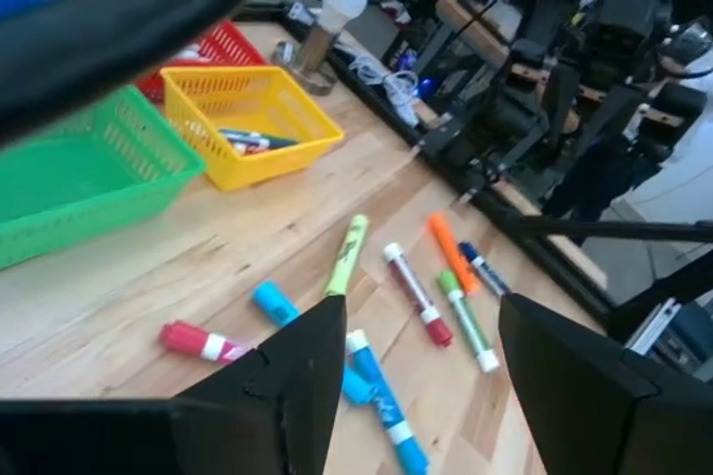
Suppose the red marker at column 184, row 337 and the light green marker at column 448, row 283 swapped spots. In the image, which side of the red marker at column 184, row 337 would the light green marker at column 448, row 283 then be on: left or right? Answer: left
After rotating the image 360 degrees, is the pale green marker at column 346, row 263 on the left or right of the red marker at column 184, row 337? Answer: right
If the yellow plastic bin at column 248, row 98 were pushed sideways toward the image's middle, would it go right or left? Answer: right
